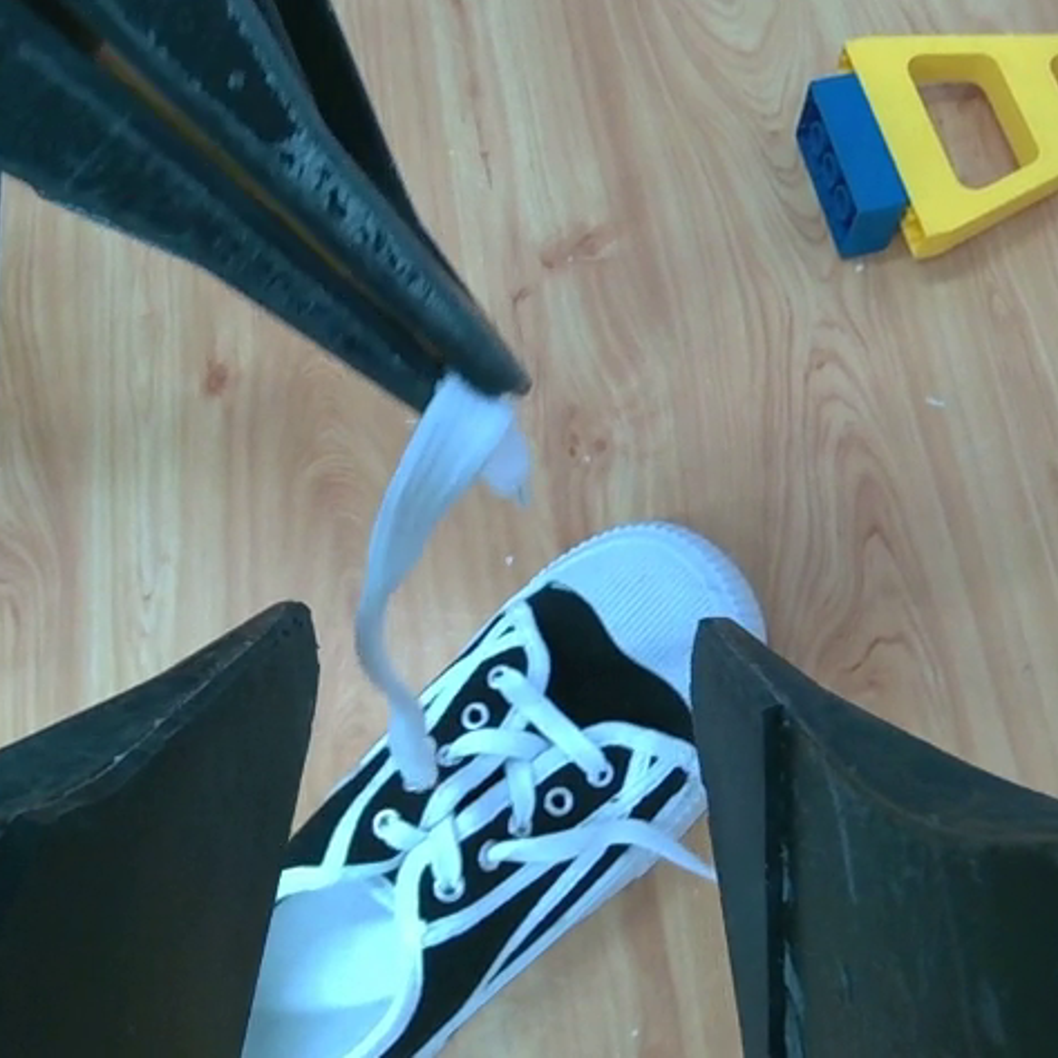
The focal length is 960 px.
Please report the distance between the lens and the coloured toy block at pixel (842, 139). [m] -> Approximately 0.369 meters.
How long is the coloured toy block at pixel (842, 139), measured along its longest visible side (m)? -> Roughly 0.070 meters at its longest.
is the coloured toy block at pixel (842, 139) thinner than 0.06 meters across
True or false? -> True
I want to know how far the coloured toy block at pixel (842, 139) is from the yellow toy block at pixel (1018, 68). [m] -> 0.079 meters or so.
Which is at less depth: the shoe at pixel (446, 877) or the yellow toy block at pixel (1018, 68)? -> The shoe is nearer the lens.
